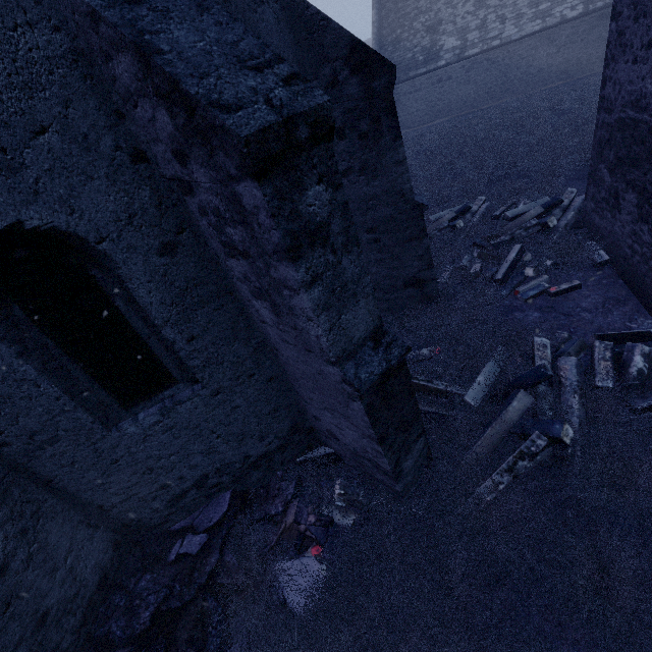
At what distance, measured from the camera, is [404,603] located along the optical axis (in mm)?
2977

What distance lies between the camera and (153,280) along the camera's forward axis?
2.73m

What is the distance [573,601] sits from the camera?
288cm

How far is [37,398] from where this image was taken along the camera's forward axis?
9.26 feet

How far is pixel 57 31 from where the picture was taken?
1.92m

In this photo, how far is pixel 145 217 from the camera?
2506 mm

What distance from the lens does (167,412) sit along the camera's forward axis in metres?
3.36

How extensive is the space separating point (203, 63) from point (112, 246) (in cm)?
147

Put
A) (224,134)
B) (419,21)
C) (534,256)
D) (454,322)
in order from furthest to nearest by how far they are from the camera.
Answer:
(419,21)
(534,256)
(454,322)
(224,134)

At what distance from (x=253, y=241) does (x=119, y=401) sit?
2.26 meters

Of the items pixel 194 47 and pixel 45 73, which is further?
pixel 45 73

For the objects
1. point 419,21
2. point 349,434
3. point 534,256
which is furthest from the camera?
point 419,21

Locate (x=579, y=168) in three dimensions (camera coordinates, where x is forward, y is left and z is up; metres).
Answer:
(9.57, -7.43, 4.62)

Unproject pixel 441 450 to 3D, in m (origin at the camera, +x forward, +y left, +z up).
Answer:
(3.98, -1.41, -1.52)

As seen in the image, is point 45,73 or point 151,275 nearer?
point 45,73

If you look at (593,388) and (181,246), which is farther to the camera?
(593,388)

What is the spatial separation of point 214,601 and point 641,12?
29.2 feet

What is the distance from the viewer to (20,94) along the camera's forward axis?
1.98 meters

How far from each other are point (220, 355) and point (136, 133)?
1.94 meters

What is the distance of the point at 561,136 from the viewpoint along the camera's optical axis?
433 inches

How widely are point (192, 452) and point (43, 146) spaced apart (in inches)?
121

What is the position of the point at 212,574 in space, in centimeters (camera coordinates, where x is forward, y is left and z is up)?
(352, 123, -268)

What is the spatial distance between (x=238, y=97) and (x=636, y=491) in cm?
472
